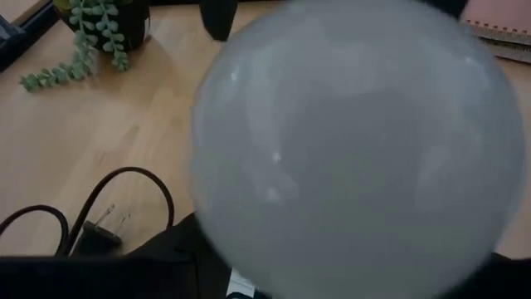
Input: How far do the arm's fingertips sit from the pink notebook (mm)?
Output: Roughly 324 millimeters
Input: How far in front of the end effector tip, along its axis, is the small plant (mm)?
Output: Roughly 213 millimeters
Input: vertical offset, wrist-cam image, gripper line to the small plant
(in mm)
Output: 39 millimeters up
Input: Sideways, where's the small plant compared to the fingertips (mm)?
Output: 225 millimeters to the left
